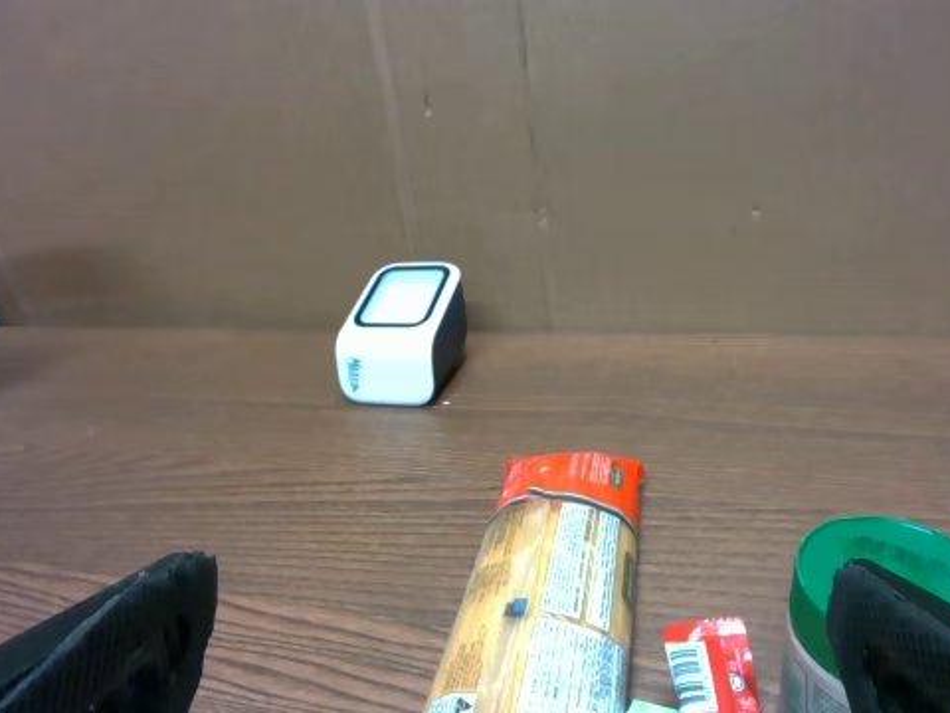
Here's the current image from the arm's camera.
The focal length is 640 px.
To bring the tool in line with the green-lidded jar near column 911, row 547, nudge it right.
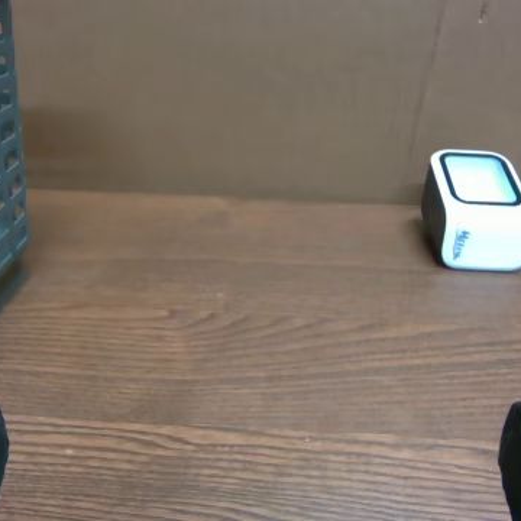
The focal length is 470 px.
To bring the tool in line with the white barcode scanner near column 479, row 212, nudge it right.
